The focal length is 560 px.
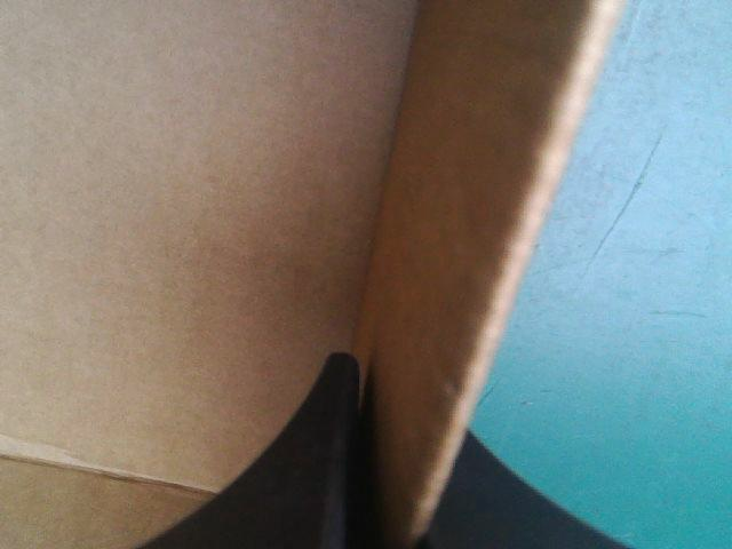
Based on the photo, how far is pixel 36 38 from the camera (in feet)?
0.523

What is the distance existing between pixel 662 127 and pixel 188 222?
5.87 inches

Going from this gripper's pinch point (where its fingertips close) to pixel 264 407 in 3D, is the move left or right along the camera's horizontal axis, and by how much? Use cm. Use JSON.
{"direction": "left", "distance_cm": 3.5}

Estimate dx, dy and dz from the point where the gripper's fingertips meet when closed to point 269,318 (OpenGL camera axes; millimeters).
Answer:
(-32, 9, -59)

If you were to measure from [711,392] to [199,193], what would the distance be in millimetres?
184

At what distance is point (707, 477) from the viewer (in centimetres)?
20.6

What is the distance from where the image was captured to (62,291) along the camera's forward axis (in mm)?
177

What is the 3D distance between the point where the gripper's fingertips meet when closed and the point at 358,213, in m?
0.068

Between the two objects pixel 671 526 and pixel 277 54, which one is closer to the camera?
pixel 277 54

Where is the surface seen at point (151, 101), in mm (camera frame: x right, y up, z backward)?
(-62, 43, -165)

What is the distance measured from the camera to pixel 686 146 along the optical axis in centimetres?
17.8

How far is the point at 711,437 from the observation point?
7.95 inches

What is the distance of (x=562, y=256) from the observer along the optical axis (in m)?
0.184

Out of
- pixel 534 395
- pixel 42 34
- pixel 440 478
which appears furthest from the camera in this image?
pixel 534 395

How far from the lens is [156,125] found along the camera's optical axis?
0.167 metres

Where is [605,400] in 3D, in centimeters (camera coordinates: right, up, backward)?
(8.3, -5.3, -19.6)

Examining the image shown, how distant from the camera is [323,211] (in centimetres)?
17.5

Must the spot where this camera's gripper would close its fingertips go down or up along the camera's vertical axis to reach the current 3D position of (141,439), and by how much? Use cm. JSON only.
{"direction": "down", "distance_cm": 3.2}

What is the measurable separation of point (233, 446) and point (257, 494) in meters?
0.130

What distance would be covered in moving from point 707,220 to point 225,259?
15.4cm

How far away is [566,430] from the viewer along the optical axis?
0.199 metres

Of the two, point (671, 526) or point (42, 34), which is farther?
point (671, 526)

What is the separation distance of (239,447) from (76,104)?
4.71 inches

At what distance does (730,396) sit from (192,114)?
0.201 m

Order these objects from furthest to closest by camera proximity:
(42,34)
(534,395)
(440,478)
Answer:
(534,395) → (42,34) → (440,478)

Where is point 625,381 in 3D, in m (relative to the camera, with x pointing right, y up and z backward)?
(0.089, -0.046, -0.195)
